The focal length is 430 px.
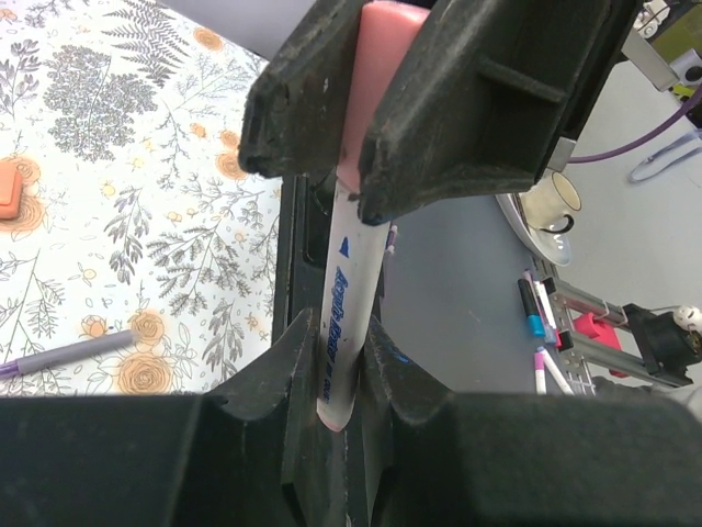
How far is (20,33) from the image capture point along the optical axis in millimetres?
422

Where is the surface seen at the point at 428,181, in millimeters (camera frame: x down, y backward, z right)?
(-14, -70, 14)

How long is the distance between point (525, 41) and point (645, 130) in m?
2.742

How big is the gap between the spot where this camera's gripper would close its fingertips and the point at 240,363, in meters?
0.269

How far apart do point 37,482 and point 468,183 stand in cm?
8.5

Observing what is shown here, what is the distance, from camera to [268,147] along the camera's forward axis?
0.061 meters

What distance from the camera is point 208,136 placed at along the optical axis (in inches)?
19.65

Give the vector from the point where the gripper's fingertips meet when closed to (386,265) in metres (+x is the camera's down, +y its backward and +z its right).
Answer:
(-0.021, -0.424, 0.060)

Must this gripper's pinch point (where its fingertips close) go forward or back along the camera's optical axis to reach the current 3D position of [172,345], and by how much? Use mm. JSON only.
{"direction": "forward", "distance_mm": 216}

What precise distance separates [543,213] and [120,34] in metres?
0.752

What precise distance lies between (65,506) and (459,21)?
0.073m

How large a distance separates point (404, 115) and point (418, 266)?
56.6cm

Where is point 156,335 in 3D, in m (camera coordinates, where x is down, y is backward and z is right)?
(0.057, -0.362, -0.157)

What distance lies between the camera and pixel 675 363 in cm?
84.0

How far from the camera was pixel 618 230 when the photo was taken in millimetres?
2228

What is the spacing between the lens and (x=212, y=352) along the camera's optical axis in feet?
1.253

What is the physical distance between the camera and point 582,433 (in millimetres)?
32

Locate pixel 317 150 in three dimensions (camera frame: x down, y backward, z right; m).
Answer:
(-0.020, -0.072, -0.004)

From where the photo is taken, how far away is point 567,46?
0.098m

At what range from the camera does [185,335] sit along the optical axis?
0.376 metres

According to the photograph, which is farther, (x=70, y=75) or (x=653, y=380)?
(x=653, y=380)

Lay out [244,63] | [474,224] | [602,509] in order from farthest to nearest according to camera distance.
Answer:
[474,224] → [244,63] → [602,509]

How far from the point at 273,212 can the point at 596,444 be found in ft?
1.598

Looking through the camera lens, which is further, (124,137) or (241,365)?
(124,137)

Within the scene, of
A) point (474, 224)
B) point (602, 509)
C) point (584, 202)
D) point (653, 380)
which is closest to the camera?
point (602, 509)

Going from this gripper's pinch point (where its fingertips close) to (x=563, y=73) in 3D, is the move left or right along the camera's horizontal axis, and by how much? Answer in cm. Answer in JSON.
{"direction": "right", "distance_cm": 5.3}

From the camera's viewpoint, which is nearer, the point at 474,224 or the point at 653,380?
the point at 474,224
